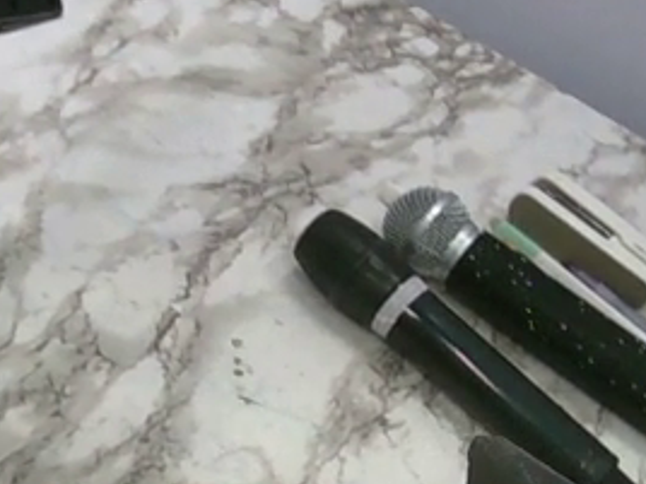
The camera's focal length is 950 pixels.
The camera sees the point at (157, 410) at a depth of 0.454 m.
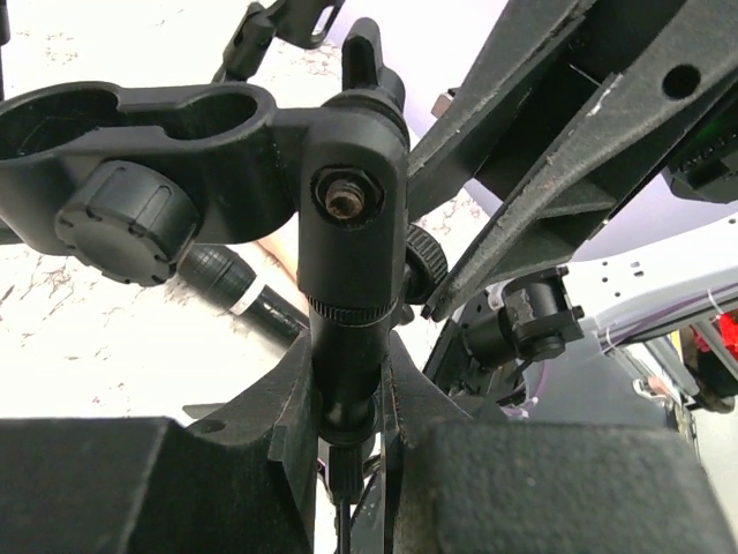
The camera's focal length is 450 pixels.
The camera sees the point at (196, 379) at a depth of 0.349 m.
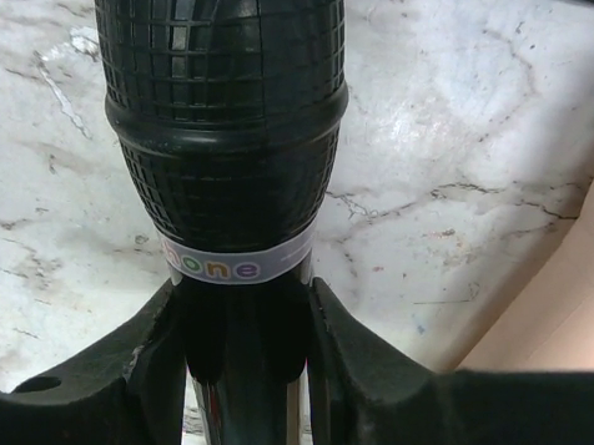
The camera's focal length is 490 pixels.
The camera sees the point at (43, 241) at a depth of 0.142 m.
